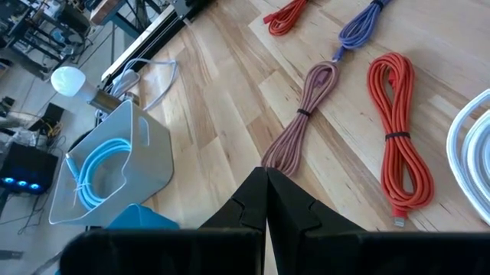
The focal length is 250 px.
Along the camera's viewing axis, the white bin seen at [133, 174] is 34 cm out.
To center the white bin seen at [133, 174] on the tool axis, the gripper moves 16 cm left and 10 cm down.
